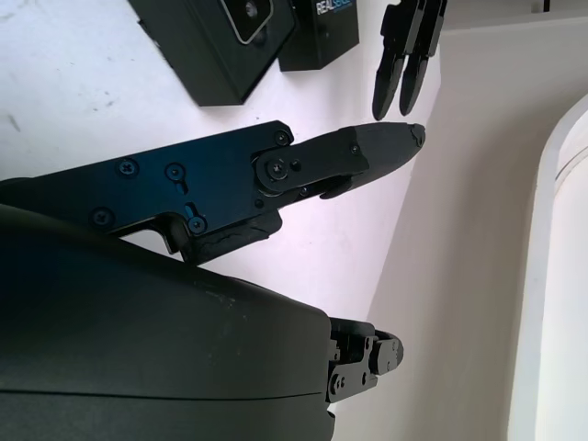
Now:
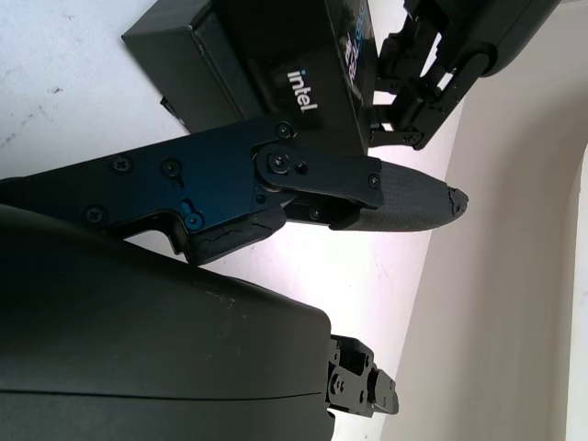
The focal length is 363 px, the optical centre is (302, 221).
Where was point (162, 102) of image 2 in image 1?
[140, 24]
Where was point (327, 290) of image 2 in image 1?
[287, 238]
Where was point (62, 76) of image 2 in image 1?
out of view
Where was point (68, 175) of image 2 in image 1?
on the gripper
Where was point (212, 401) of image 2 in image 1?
on the gripper
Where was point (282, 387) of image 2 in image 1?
on the gripper
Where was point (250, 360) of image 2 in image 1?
on the gripper
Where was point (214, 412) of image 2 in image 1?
on the gripper
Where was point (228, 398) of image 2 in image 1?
on the gripper
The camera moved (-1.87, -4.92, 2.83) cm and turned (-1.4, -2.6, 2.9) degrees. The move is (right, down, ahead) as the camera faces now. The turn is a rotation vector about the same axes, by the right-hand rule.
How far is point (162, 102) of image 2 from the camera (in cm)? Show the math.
Same point in image 1: (140, 24)
Lens distortion: small
Without the rotation = (140, 24) rotated by (1.4, 2.6, -2.9) degrees = (148, 24)
Shift in y = 24 - 102 = -78 px
Pixels from centre = 24 - 221 = -197 px
Depth = (focal length × move down - pixels from centre × move ahead) / shift = (363 × (-4.92) - (-197) × 2.83) / (-78) = (-1785.96 - (-557.51)) / (-78) = -1228.45 / (-78) = 15.7 cm
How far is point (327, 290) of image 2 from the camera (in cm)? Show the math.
Same point in image 1: (287, 238)
Lens distortion: small
Without the rotation = (287, 238) rotated by (1.4, 2.6, -2.9) degrees = (304, 229)
Shift in y = 229 - 290 = -61 px
Pixels from centre = 229 - 221 = 8 px
Depth = (focal length × move down - pixels from centre × move ahead) / shift = (363 × (-4.92) - 8 × 2.83) / (-61) = (-1785.96 - 22.64) / (-61) = -1808.6 / (-61) = 29.6 cm
